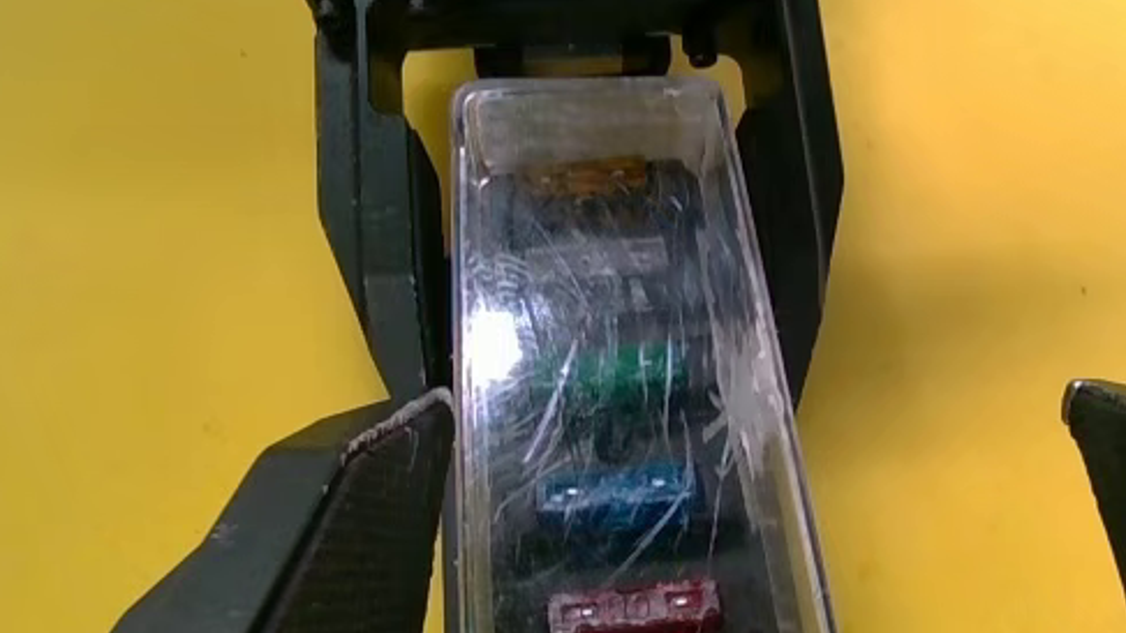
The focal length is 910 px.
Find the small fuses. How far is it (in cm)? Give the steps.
Position in the image: (627, 608)
Endpoints: (551, 628), (719, 610)
Size in pixels = sqrt((719 - 551)^2 + (628 - 610)^2) = 169 px
True size ≈ 2.0 cm
Depth = focal length * true size / size in pixels = 910 * 2.0 / 169 = 10.8 cm
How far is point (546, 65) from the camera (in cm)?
16.3
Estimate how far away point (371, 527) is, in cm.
7.6
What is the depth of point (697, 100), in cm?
13.5
